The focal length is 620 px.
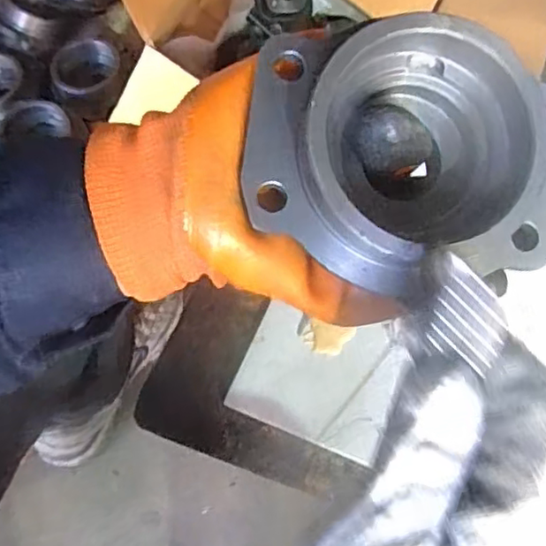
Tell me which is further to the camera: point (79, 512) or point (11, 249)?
point (79, 512)

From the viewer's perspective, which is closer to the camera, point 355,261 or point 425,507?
point 425,507

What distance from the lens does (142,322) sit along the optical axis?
2.557ft

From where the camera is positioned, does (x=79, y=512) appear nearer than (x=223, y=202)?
No

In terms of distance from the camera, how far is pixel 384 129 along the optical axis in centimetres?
21.4

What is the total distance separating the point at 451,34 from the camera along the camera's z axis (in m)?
0.21

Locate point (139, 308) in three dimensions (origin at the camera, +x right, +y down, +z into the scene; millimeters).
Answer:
(-166, 44, 784)

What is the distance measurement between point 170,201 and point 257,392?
30.8cm

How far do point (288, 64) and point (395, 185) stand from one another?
6.4cm

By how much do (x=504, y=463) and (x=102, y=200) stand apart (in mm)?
164

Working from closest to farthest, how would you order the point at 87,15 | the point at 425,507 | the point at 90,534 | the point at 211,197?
the point at 425,507 → the point at 211,197 → the point at 90,534 → the point at 87,15

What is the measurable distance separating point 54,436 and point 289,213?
56.9 cm

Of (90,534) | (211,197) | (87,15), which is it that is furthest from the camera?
(87,15)

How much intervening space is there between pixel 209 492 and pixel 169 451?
70 millimetres

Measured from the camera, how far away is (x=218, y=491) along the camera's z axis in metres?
0.75

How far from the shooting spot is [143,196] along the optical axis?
22.9 cm

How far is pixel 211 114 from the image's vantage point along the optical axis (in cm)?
23.1

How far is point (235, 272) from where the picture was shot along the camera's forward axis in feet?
0.77

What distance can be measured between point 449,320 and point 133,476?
679mm

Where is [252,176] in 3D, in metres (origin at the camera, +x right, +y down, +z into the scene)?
(-0.007, -0.035, 0.227)

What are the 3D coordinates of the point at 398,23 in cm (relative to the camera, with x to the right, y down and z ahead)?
(4.3, -8.5, 21.0)

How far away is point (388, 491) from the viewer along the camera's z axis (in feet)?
0.53

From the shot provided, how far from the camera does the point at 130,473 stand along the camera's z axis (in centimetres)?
76.2
